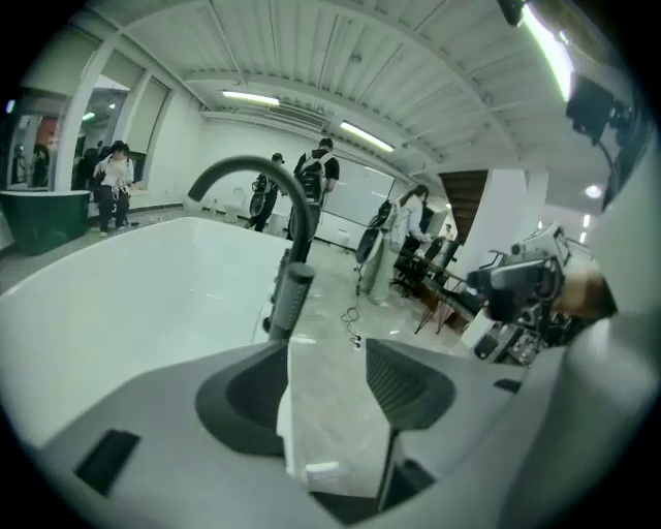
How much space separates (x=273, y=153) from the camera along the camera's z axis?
3.124m

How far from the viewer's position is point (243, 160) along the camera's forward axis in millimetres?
178

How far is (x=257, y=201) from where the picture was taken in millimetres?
2583

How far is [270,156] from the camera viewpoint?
3.142 meters

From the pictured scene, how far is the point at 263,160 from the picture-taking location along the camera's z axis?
0.185 m

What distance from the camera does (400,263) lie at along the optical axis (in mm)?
2450

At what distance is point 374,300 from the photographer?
1837 millimetres

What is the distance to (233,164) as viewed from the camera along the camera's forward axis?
178mm
